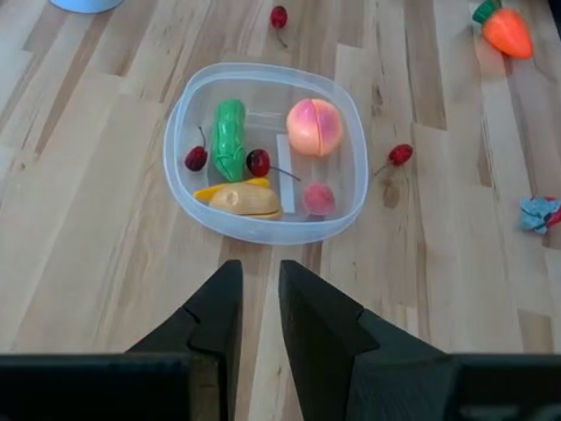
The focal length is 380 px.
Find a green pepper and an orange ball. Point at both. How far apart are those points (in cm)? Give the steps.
Green pepper: pixel (230, 137), depth ≈ 33.1 cm
Orange ball: pixel (314, 126), depth ≈ 33.6 cm
Gap across the image ≈ 7.5 cm
Depth gap = 33.6 − 33.1 = 0.5 cm
Total distance = √(gap across the image² + depth gap²) = √(7.5² + 0.5²) = 7.5 cm
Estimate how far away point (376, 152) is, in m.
0.39
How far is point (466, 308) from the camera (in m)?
0.33
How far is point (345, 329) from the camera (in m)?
0.07
